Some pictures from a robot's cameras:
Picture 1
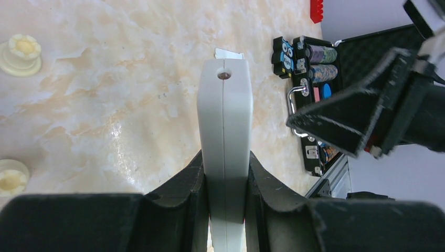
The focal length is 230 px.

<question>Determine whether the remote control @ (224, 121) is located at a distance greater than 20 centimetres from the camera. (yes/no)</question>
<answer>No.</answer>
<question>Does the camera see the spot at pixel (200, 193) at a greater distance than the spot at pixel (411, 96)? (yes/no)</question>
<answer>No.</answer>
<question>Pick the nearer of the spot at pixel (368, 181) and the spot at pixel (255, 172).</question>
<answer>the spot at pixel (255, 172)</answer>
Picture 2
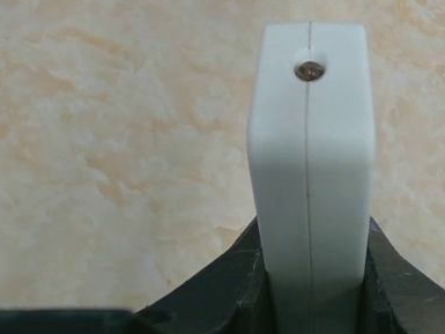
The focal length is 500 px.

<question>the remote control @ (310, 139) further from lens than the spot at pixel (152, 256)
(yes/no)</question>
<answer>No.</answer>
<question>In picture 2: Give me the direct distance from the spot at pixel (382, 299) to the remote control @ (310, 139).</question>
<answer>approx 3.1 centimetres</answer>
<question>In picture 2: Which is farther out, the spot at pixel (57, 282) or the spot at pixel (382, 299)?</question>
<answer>The spot at pixel (57, 282) is further.</answer>
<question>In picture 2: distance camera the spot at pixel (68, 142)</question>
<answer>About 44.5 centimetres.</answer>
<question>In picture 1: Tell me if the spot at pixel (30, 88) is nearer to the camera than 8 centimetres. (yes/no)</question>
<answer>No.</answer>
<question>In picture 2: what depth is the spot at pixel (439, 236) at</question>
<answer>Roughly 50.4 centimetres from the viewpoint.</answer>
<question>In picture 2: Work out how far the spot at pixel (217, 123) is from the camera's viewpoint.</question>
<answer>48.2 centimetres.</answer>
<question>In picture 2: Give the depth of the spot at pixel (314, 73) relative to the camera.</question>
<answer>Around 8.4 centimetres.</answer>
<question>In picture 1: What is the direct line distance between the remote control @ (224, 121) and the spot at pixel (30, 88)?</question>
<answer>16.8 centimetres</answer>
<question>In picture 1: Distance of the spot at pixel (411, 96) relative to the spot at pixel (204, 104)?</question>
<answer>It comes to 19.3 centimetres.</answer>
